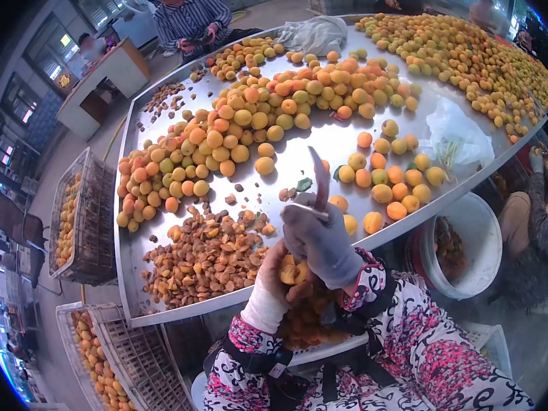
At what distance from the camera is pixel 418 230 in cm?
50.8

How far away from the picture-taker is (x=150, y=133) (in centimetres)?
72.8

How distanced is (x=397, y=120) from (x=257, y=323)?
25.66 inches

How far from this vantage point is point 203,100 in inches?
29.08

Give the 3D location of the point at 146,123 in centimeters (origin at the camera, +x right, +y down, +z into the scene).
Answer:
(-57.7, -37.0, 76.9)

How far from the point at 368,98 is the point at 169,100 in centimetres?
80.5

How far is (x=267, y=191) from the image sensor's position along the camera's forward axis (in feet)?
1.700

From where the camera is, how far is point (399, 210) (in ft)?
1.265

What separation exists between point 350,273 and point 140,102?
121.3 centimetres

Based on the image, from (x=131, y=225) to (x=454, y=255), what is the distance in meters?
1.118

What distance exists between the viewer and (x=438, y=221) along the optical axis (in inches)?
23.47

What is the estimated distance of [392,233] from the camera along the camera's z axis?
35.5 cm

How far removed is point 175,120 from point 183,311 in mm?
689

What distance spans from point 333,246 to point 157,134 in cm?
80.0

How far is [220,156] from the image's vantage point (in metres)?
0.516

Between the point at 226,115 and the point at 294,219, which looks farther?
the point at 226,115

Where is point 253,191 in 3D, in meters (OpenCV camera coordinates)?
(-0.051, -0.034, 0.517)

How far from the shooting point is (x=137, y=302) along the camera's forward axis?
47.4cm

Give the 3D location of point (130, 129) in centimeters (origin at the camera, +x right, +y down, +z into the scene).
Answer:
(-66.5, -35.2, 75.7)
